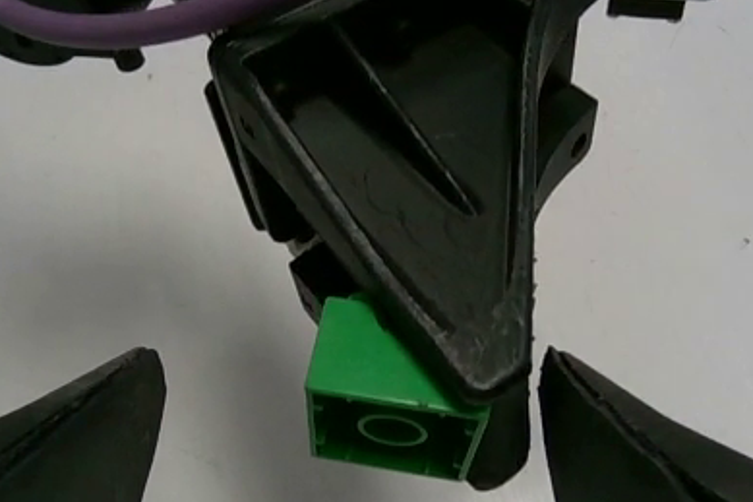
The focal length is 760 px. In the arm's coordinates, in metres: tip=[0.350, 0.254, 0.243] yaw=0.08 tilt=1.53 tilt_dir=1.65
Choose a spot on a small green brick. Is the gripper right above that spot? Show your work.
Small green brick: at (378, 413)
Going straight down, the gripper lands at: (349, 369)
Error right in the picture ≈ 0.006 m
Error up in the picture ≈ -0.015 m
Picture right, in the arm's axes = (cos(yaw), sin(yaw)) = (cos(0.08), sin(0.08)) = (0.997, 0.080)
Picture up, in the arm's axes = (-sin(yaw), cos(yaw)) = (-0.080, 0.997)
Move = error right · picture right + error up · picture up = 0.006 · (0.997, 0.080) + (-0.015) · (-0.080, 0.997) = (0.007, -0.014) m
Goal = tip + move = (0.350, 0.254) + (0.007, -0.014) = (0.357, 0.240) m
Length of the move = √(0.007² + (-0.014)²) = 0.016 m
Lined up (within 0.02 m)? 0.016 < 0.02, so yes
